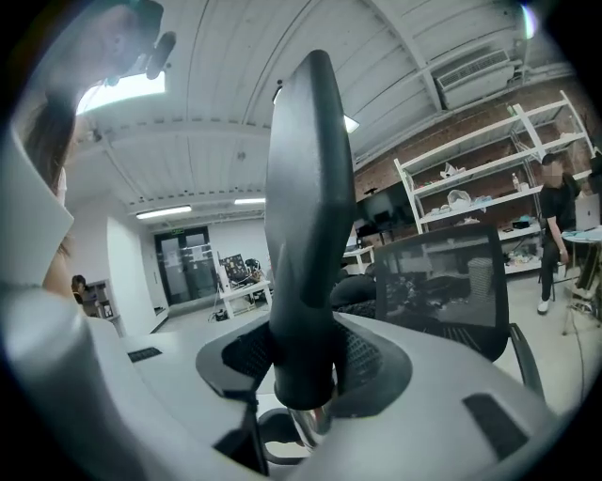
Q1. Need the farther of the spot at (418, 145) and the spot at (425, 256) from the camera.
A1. spot at (418, 145)

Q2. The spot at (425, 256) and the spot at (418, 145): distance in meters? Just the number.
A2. 3.1

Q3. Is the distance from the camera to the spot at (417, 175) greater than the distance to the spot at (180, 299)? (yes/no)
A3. no

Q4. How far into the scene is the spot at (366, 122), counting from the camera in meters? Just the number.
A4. 2.1

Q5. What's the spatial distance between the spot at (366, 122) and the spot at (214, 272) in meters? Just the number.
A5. 6.2

